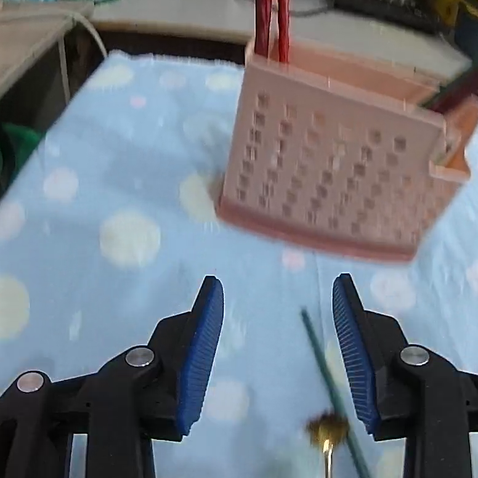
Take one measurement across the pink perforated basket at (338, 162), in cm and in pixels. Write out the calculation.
True span ≈ 15.6 cm
Opposite edges: (324, 251), (370, 61)
Apparent span = √((370 - 324)² + (251 - 61)²) = 195 px
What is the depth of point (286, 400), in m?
0.219
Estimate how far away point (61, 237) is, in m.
0.261
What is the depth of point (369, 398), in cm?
6.9
